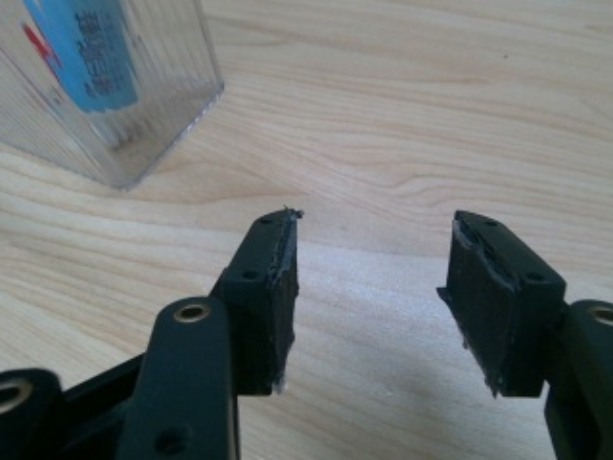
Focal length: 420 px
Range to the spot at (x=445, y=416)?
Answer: 12.3 centimetres
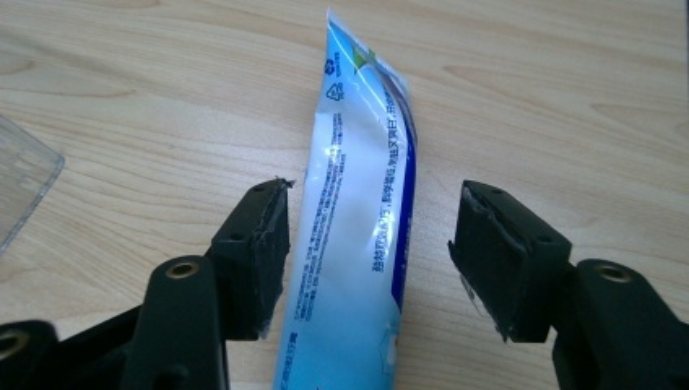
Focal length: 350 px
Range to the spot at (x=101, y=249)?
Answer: 15.6 centimetres
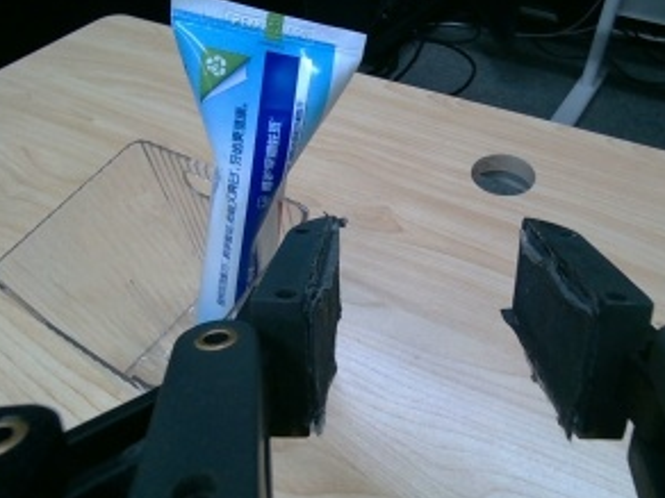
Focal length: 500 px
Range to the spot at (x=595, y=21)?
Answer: 155.6 centimetres
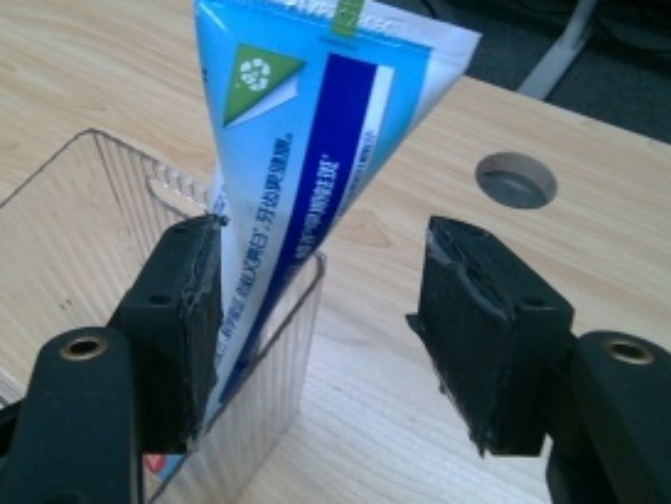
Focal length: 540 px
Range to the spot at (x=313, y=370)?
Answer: 26.6 centimetres
